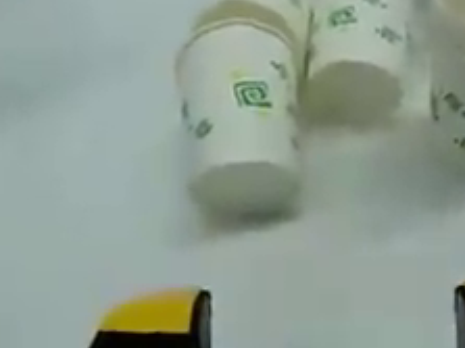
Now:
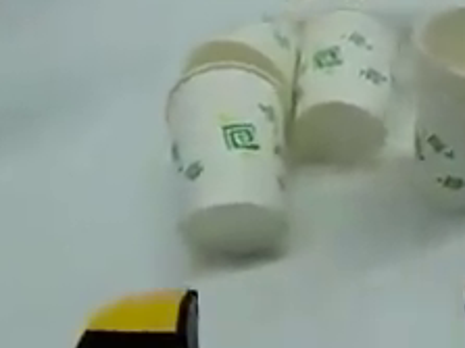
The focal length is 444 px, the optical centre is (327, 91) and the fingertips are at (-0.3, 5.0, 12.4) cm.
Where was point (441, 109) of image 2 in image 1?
[457, 68]
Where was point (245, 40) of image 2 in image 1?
out of view
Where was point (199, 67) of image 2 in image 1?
[209, 25]
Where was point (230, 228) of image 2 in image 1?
[241, 188]
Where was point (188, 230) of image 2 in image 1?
[199, 190]
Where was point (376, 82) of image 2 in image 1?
[391, 40]
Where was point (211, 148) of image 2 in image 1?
[222, 106]
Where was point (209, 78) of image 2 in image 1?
[220, 35]
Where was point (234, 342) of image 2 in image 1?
[246, 306]
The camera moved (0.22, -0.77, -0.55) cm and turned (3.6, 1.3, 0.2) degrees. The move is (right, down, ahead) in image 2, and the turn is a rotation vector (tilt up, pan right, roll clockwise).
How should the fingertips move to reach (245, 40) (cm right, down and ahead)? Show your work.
In image 1: out of view, so can't triangulate
Depth ≈ 26.7 cm
Right of the camera ≈ -5.1 cm
Down from the camera ≈ -3.1 cm
Offset = (right, down, depth) − fingertips = (-5.1, -3.1, 26.7) − (-0.3, 5.0, 12.4) = (-4.8, -8.1, 14.3) cm
Between the fingers? no
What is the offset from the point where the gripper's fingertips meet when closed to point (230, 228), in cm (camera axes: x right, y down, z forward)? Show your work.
In image 1: (241, 188)
Lens distortion: small
Without the rotation = (241, 188) rotated by (-3.6, -1.3, -0.2) degrees = (229, 219)
Parallax in y = 219 − 228 = -9 px, too small to triangulate
Depth ≈ 20.1 cm
Right of the camera ≈ -4.6 cm
Down from the camera ≈ 6.5 cm
Offset = (right, down, depth) − fingertips = (-4.6, 6.5, 20.1) − (-0.3, 5.0, 12.4) = (-4.3, 1.5, 7.7) cm
Between the fingers? no
